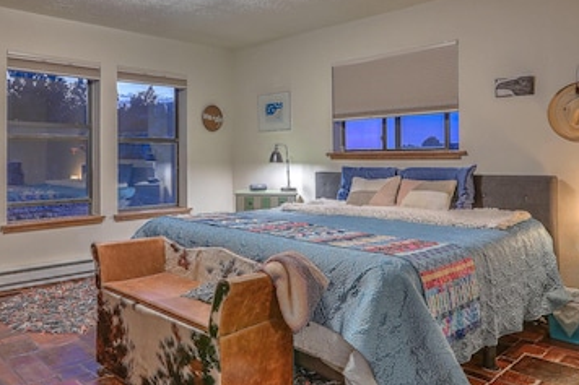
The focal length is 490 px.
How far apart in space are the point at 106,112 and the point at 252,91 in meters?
1.82

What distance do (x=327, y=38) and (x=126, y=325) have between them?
3.67m

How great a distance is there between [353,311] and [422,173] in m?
2.31

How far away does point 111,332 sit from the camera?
8.42 feet

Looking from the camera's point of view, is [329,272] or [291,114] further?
[291,114]

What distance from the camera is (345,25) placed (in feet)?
16.1

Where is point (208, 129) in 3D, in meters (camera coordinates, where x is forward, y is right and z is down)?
(5.74, -0.97, -0.76)

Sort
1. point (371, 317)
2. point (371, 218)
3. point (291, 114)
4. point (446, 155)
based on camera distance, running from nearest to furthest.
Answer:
point (371, 317), point (371, 218), point (446, 155), point (291, 114)

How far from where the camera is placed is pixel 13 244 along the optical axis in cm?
410

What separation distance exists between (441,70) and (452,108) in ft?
1.10

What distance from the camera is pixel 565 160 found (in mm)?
3871

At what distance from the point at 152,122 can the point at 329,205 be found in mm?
2391

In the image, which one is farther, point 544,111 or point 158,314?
point 544,111

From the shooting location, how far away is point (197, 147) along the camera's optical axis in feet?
18.5

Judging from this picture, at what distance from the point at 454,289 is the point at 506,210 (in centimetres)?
166

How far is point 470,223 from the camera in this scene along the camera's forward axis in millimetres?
3300

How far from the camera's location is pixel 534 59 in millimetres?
3922

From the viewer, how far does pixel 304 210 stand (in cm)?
395

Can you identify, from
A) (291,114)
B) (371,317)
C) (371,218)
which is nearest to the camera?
(371,317)

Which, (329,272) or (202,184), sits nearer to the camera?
(329,272)

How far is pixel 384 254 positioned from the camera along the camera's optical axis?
2359mm

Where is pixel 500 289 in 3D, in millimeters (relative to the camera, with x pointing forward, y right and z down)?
(2925, 1093, 508)

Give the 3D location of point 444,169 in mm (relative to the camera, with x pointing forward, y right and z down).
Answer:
(4146, 1184, -195)
